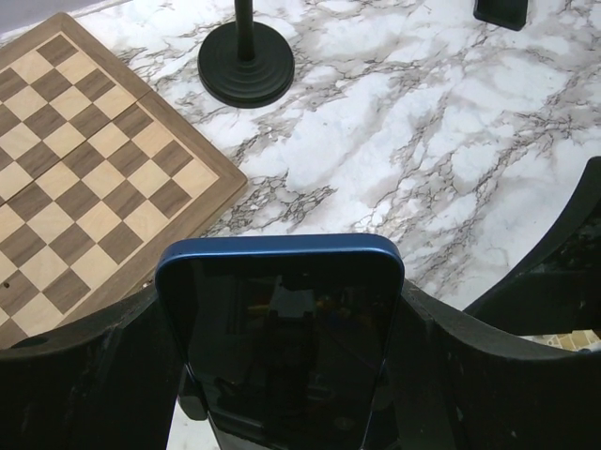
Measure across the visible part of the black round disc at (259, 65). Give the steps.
Real span ≈ 10.9 cm
Endpoints: (198, 65), (294, 65)
Span in pixels = 294 - 198 = 96 px
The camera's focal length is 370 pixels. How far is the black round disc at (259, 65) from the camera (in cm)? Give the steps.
Depth = focal length * real span / span in pixels = 370 * 10.9 / 96 = 42.0 cm
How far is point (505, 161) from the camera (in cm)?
43.8
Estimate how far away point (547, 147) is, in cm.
45.0
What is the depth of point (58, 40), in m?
0.390
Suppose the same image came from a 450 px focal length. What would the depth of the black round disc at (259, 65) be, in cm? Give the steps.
Depth = focal length * real span / span in pixels = 450 * 10.9 / 96 = 51.1 cm
